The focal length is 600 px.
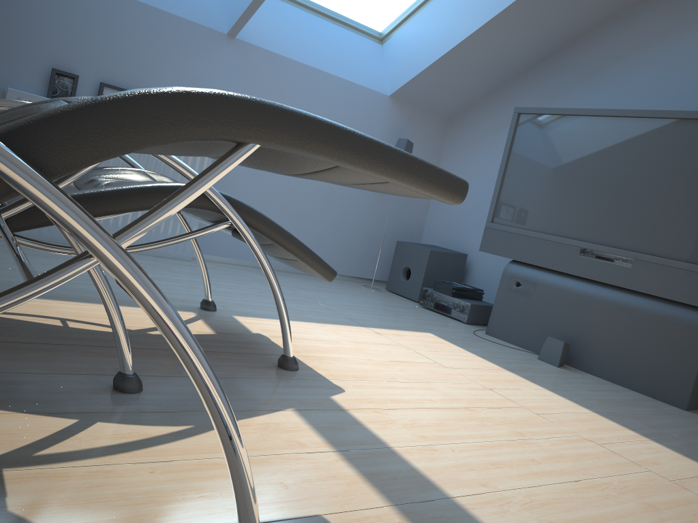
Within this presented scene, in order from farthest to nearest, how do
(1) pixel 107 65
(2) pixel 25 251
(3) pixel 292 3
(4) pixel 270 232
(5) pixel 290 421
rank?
(3) pixel 292 3, (1) pixel 107 65, (2) pixel 25 251, (4) pixel 270 232, (5) pixel 290 421

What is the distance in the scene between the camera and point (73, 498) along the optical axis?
103cm

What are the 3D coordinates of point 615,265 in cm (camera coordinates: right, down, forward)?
(144, 2, 326)

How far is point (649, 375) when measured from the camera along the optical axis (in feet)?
9.92

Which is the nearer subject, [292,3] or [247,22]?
[247,22]

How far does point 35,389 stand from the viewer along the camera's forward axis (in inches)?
56.5

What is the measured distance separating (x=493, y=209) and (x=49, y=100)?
3065 millimetres

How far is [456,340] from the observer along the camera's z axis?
11.0 ft

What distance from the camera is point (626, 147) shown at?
3.30m

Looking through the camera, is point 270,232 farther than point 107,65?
No

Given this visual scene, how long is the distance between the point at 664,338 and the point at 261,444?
7.78 feet

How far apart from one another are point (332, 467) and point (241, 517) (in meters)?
0.49

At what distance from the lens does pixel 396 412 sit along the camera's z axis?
73.9 inches

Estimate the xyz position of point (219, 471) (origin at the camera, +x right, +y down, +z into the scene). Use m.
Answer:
(-0.27, 0.43, 1.24)

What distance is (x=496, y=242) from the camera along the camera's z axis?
3860 mm

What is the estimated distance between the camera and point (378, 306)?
393 cm

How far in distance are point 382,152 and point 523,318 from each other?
2.84m

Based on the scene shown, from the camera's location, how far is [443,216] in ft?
16.6

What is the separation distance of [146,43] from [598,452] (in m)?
3.32

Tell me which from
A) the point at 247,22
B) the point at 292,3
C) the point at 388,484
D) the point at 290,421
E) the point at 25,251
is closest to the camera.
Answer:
the point at 388,484

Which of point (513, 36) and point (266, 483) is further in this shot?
point (513, 36)

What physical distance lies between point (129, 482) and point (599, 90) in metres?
3.89

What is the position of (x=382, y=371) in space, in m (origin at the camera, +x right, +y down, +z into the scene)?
(0.13, 0.42, 2.33)
